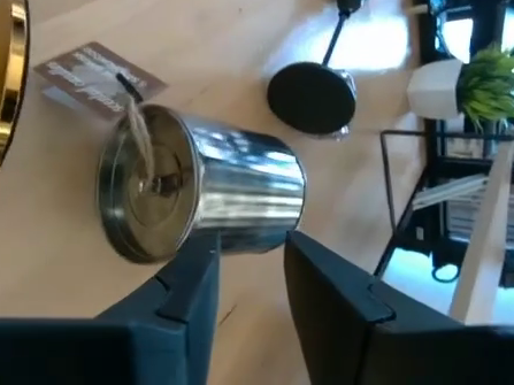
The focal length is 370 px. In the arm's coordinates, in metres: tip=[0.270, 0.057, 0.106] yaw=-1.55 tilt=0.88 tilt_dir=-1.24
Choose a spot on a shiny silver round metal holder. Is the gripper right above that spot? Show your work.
Shiny silver round metal holder: at (194, 186)
Spot straight below the gripper: (58, 202)
Gap right in the picture: about 0.022 m
Gap up in the picture: about 0.012 m
Picture right, in the arm's axes = (cos(yaw), sin(yaw)) = (cos(-1.55), sin(-1.55)) = (0.021, -1.000)
Picture up, in the arm's axes = (-sin(yaw), cos(yaw)) = (1.000, 0.021)
Move = gap right * picture right + gap up * picture up = 0.022 * (0.021, -1.000) + 0.012 * (1.000, 0.021) = (0.012, -0.022) m
Target = tip + move = (0.270, 0.057) + (0.012, -0.022) = (0.282, 0.035) m
Length of the move = sqrt(0.012^2 + (-0.022)^2) = 0.025 m
Lined up (within 0.02 m)? 0.025 >= 0.02, so no
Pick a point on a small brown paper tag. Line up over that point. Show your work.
Small brown paper tag: at (90, 74)
Spot straight below the gripper: (58, 202)
Gap right in the picture: about 0.019 m
Gap up in the picture: about 0.065 m
Picture right, in the arm's axes = (cos(yaw), sin(yaw)) = (cos(-1.55), sin(-1.55)) = (0.021, -1.000)
Picture up, in the arm's axes = (-sin(yaw), cos(yaw)) = (1.000, 0.021)
Move = gap right * picture right + gap up * picture up = 0.019 * (0.021, -1.000) + 0.065 * (1.000, 0.021) = (0.065, -0.018) m
Target = tip + move = (0.270, 0.057) + (0.065, -0.018) = (0.335, 0.039) m
Length of the move = sqrt(0.065^2 + (-0.018)^2) = 0.067 m
Lined up before moving (within 0.02 m)? 0.067 >= 0.02, so no
